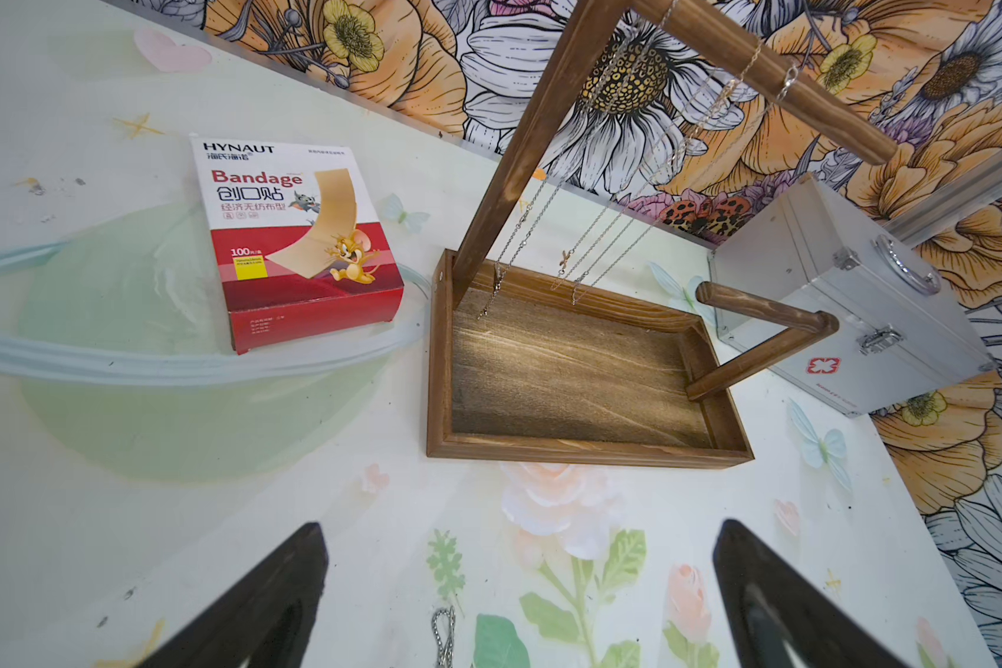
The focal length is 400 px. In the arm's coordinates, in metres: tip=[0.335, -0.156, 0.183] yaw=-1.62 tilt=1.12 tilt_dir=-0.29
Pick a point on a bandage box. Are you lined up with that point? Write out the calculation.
Bandage box: at (299, 243)
Spot straight below the gripper: (388, 583)
Offset right in the image ≈ -0.096 m
Offset up in the image ≈ 0.175 m
Image right, in the arm's axes = (cos(yaw), sin(yaw)) = (cos(-1.62), sin(-1.62)) = (-0.049, -0.999)
Image up, in the arm's axes = (-sin(yaw), cos(yaw)) = (0.999, -0.049)
Move = offset right * image right + offset up * image up = -0.096 * (-0.049, -0.999) + 0.175 * (0.999, -0.049) = (0.180, 0.087) m
Goal = tip + move = (0.335, -0.156) + (0.180, 0.087) = (0.515, -0.069) m
Distance to move = sqrt(0.180^2 + 0.087^2) = 0.200 m
Lined up (within 0.02 m)? 0.200 >= 0.02, so no
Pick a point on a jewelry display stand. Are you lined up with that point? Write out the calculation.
Jewelry display stand: at (594, 381)
Spot straight below the gripper: (388, 583)
Offset right in the image ≈ 0.162 m
Offset up in the image ≈ 0.155 m
Image right, in the arm's axes = (cos(yaw), sin(yaw)) = (cos(-1.62), sin(-1.62)) = (-0.049, -0.999)
Image up, in the arm's axes = (-sin(yaw), cos(yaw)) = (0.999, -0.049)
Move = offset right * image right + offset up * image up = 0.162 * (-0.049, -0.999) + 0.155 * (0.999, -0.049) = (0.147, -0.169) m
Goal = tip + move = (0.335, -0.156) + (0.147, -0.169) = (0.482, -0.325) m
Distance to move = sqrt(0.147^2 + (-0.169)^2) = 0.224 m
Lined up (within 0.02 m)? 0.224 >= 0.02, so no
